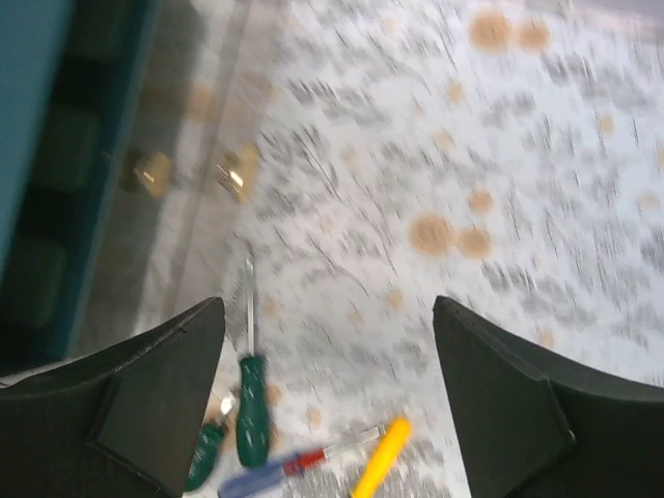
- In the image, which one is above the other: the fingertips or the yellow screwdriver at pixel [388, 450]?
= the fingertips
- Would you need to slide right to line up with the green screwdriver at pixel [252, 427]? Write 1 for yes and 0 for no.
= 0
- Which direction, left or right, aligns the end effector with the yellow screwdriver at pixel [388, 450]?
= right
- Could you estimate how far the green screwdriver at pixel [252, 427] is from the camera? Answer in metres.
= 0.351
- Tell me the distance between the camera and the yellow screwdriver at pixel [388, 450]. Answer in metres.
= 0.352
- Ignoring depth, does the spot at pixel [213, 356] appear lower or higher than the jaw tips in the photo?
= lower
